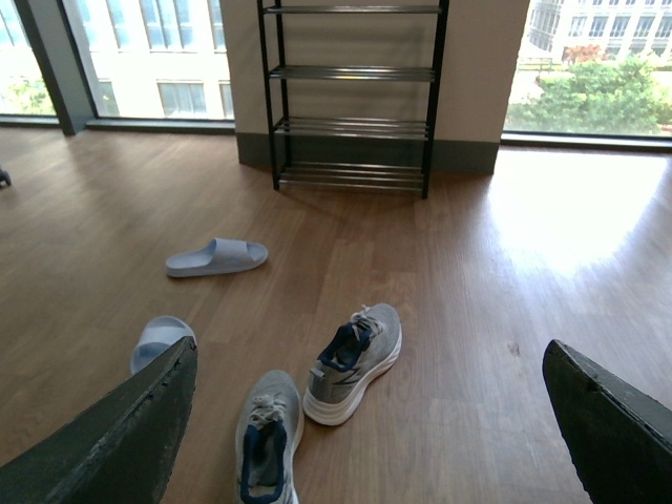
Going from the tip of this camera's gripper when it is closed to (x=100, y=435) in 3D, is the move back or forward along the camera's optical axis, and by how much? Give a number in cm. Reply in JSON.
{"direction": "back", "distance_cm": 3.3}

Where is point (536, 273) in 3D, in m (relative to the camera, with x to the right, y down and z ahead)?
(0.473, 0.039, 0.985)

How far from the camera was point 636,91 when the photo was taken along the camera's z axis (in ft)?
5.808

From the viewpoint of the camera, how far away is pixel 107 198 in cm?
129.6

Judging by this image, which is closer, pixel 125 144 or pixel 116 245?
pixel 116 245

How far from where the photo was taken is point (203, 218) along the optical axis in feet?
3.891

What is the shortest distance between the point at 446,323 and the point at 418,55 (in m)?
0.907

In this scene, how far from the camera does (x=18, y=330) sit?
82.3cm

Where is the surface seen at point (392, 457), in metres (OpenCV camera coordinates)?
(0.082, 0.292, 0.607)

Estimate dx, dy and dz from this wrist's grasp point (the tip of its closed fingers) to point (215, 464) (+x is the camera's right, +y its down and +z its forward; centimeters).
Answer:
(-18.2, 27.8, 50.0)

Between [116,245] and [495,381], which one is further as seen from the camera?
[116,245]

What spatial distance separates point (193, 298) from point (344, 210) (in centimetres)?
52.8

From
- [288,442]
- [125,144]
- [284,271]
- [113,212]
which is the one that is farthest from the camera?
[125,144]

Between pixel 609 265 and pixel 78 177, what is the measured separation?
64.61 inches

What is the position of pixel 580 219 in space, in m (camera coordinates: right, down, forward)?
(0.712, -0.108, 1.213)

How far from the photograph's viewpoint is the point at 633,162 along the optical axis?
1.608m

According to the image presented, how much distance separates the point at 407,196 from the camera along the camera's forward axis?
1.323 m

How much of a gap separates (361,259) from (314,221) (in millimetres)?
230

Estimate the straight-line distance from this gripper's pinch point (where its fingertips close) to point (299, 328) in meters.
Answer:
0.734

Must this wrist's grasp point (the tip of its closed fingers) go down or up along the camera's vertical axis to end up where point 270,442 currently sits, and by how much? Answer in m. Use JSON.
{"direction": "down", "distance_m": 0.218}

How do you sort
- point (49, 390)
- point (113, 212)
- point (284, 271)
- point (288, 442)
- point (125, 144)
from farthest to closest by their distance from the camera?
point (125, 144), point (113, 212), point (284, 271), point (49, 390), point (288, 442)

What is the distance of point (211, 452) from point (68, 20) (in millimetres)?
1959

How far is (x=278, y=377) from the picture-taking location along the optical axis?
64.9 centimetres

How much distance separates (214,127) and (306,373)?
1425 mm

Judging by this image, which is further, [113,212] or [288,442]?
[113,212]

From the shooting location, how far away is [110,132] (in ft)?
6.088

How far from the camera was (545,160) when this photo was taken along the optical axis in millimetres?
1624
